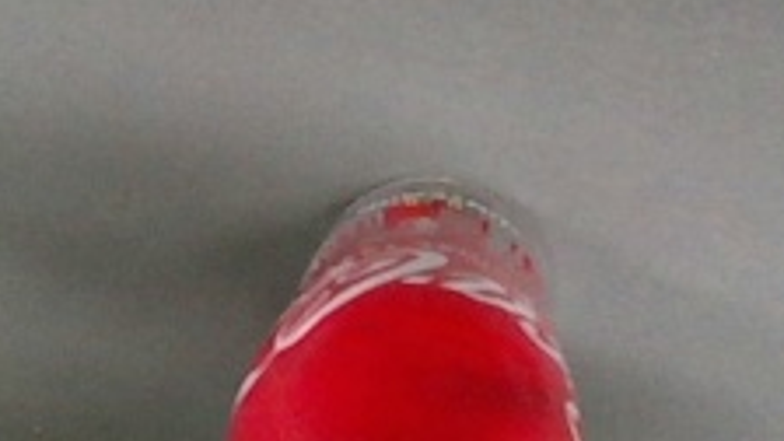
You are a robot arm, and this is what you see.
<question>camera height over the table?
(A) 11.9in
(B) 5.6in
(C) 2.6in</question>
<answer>A</answer>
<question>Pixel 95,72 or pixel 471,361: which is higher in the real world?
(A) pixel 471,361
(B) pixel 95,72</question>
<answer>A</answer>
